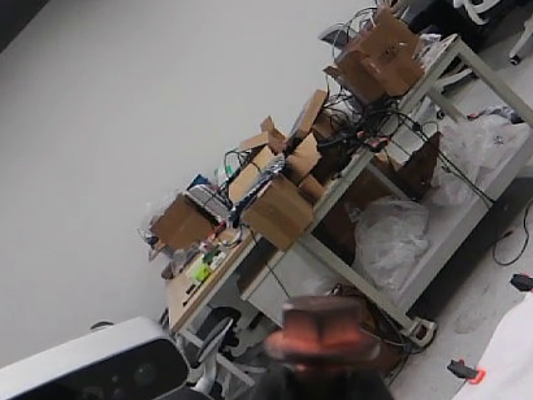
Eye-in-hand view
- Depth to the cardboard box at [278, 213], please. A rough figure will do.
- 241cm
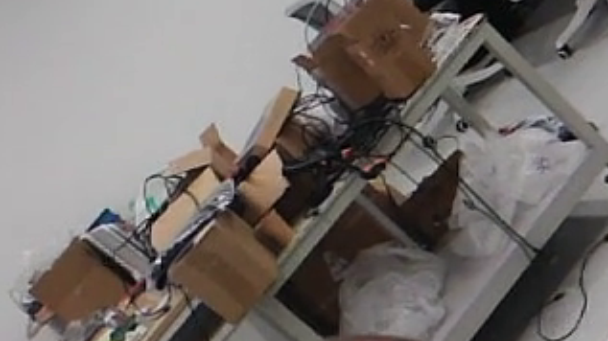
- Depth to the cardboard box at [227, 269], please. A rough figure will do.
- 240cm
